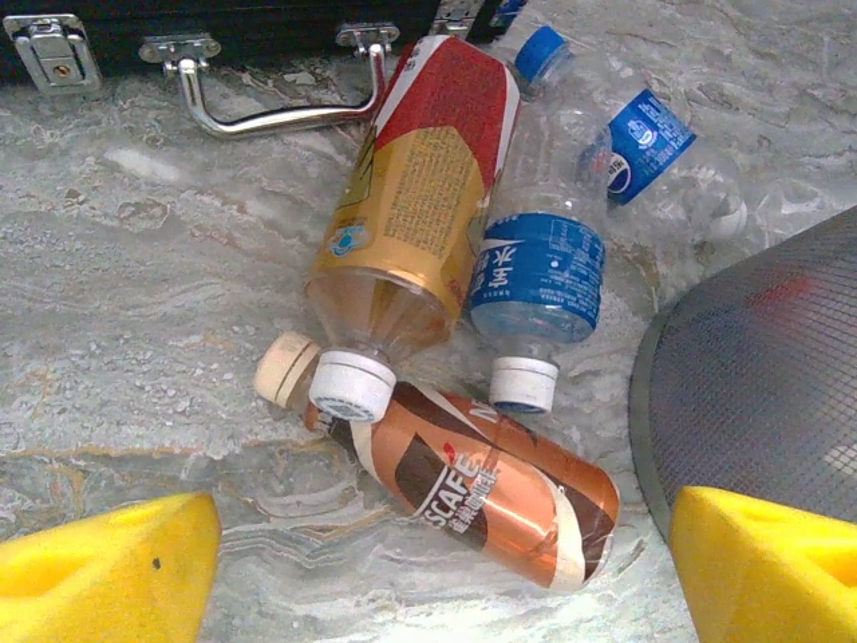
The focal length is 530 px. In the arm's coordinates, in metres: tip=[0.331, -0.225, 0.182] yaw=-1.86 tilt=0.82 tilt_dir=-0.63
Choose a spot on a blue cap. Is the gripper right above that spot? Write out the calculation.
Blue cap: pixel (545, 40)
Spot straight below the gripper: (323, 503)
Offset right in the picture ≈ 0.107 m
Offset up in the picture ≈ 0.259 m
Picture right, in the arm's axes = (cos(yaw), sin(yaw)) = (cos(-1.86), sin(-1.86)) = (-0.285, -0.958)
Picture up, in the arm's axes = (-sin(yaw), cos(yaw)) = (0.958, -0.285)
Move = offset right · picture right + offset up · picture up = 0.107 · (-0.285, -0.958) + 0.259 · (0.958, -0.285) = (0.218, -0.176) m
New position = tip + move = (0.331, -0.225) + (0.218, -0.176) = (0.549, -0.401) m
Length of the move = √(0.218² + (-0.176)²) = 0.280 m
Lined up (within 0.02 m)? 0.280 ≥ 0.02, so no
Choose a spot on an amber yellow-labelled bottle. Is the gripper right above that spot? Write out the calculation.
Amber yellow-labelled bottle: pixel (391, 271)
Spot straight below the gripper: (323, 503)
Offset right in the picture ≈ 0.009 m
Offset up in the picture ≈ 0.082 m
Picture right, in the arm's axes = (cos(yaw), sin(yaw)) = (cos(-1.86), sin(-1.86)) = (-0.285, -0.958)
Picture up, in the arm's axes = (-sin(yaw), cos(yaw)) = (0.958, -0.285)
Move = offset right · picture right + offset up · picture up = 0.009 · (-0.285, -0.958) + 0.082 · (0.958, -0.285) = (0.076, -0.032) m
New position = tip + move = (0.331, -0.225) + (0.076, -0.032) = (0.407, -0.257) m
Length of the move = √(0.076² + (-0.032)²) = 0.082 m
Lined up (within 0.02 m)? 0.082 ≥ 0.02, so no
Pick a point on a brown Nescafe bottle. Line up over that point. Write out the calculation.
Brown Nescafe bottle: pixel (474, 474)
Spot straight below the gripper: (323, 503)
Offset right in the picture ≈ 0.051 m
Offset up in the picture ≈ 0.011 m
Picture right, in the arm's axes = (cos(yaw), sin(yaw)) = (cos(-1.86), sin(-1.86)) = (-0.285, -0.958)
Picture up, in the arm's axes = (-sin(yaw), cos(yaw)) = (0.958, -0.285)
Move = offset right · picture right + offset up · picture up = 0.051 · (-0.285, -0.958) + 0.011 · (0.958, -0.285) = (-0.004, -0.052) m
New position = tip + move = (0.331, -0.225) + (-0.004, -0.052) = (0.327, -0.277) m
Length of the move = √((-0.004)² + (-0.052)²) = 0.052 m
Lined up before the move (within 0.02 m)? 0.052 ≥ 0.02, so no
